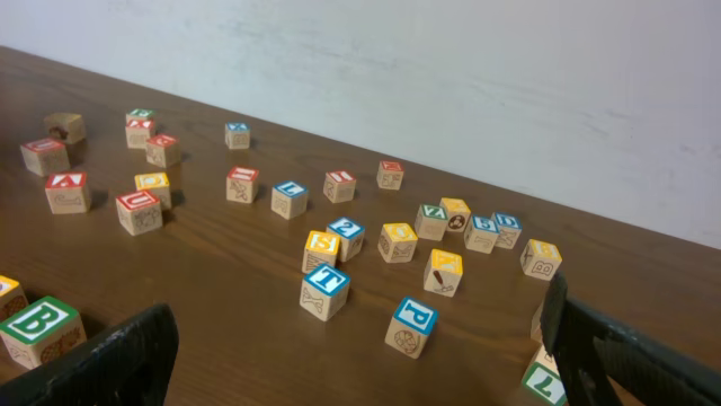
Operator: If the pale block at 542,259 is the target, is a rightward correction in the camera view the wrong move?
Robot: no
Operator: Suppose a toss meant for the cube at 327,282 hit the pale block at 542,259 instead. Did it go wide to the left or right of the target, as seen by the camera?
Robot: right
